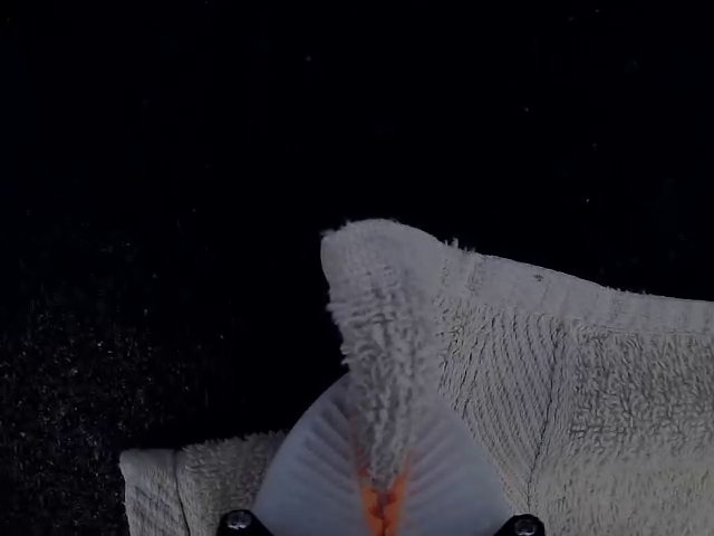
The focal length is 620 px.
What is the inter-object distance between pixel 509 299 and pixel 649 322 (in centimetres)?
3.9

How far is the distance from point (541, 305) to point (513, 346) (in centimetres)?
1.2

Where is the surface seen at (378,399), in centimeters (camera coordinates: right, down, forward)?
(-0.2, 2.4, 12.3)

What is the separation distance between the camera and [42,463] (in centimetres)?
12.6

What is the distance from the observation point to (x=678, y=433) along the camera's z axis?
141mm

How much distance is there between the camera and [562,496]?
0.14 m

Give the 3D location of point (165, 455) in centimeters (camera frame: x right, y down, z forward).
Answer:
(-5.1, 4.0, 12.7)

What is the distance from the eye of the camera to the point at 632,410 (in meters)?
0.14

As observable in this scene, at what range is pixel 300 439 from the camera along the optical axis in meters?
0.12

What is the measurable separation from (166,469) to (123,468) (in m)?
0.01

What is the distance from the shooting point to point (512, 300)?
138 mm

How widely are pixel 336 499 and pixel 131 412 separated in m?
0.06

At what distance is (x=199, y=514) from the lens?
122 mm

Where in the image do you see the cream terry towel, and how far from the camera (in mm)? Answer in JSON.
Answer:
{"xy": [626, 392], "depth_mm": 140}

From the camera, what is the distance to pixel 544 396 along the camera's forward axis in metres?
0.14
